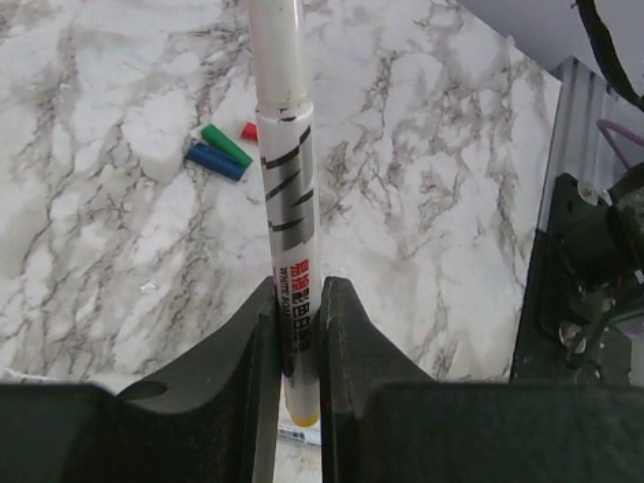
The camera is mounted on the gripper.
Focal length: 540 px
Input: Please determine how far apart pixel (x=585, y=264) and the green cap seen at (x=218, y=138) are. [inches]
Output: approx. 13.6 inches
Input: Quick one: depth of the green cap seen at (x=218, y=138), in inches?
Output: approx. 15.3 inches
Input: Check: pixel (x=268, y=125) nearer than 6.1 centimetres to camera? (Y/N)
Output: N
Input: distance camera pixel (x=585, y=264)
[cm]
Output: approx. 48.7 centimetres
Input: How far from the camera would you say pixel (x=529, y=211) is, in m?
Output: approx. 0.527 metres
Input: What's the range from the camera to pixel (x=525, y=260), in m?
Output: approx. 0.496 metres
